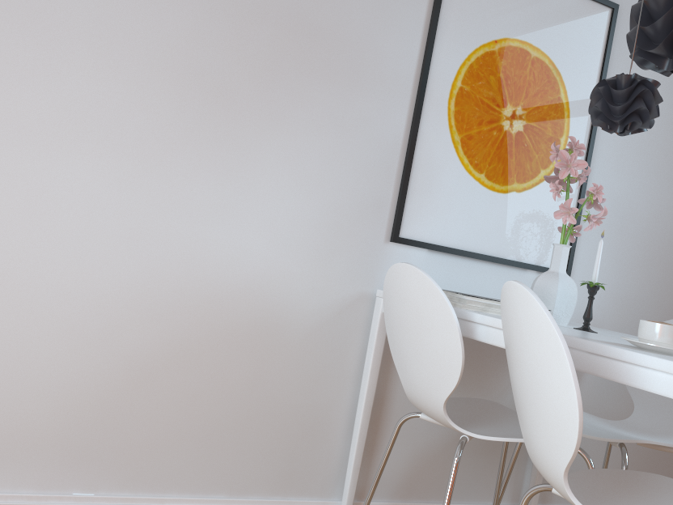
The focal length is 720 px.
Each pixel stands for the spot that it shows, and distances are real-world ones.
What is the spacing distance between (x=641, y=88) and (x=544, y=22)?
35.0 inches

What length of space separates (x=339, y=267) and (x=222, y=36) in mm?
805

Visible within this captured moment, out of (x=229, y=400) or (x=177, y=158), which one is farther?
(x=229, y=400)

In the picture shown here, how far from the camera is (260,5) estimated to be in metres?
2.13

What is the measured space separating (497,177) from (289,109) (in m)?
0.82

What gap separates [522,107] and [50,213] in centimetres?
166

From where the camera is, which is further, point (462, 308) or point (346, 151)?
point (346, 151)

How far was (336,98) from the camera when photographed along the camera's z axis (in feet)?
7.47

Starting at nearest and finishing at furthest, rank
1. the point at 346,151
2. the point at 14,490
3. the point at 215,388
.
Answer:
the point at 14,490 < the point at 215,388 < the point at 346,151

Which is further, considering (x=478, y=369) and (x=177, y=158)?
(x=478, y=369)

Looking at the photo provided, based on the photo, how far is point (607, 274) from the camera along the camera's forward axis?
2877mm

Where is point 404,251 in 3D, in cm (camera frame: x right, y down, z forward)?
(23, 0, 244)

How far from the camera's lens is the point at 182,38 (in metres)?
2.03

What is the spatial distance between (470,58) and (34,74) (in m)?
1.42

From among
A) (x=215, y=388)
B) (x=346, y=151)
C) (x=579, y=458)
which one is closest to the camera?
(x=215, y=388)

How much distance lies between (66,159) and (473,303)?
1191 mm

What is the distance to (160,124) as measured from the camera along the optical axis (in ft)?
6.64

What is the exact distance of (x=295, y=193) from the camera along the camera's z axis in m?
2.24

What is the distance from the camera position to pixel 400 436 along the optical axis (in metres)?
2.49

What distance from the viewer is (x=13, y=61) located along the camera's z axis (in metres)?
1.83

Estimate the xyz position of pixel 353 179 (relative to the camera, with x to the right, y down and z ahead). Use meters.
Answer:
(0.06, -0.24, 2.33)

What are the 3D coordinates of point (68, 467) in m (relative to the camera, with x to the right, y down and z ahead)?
(-0.75, 0.60, 1.98)

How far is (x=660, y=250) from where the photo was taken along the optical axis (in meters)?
3.00
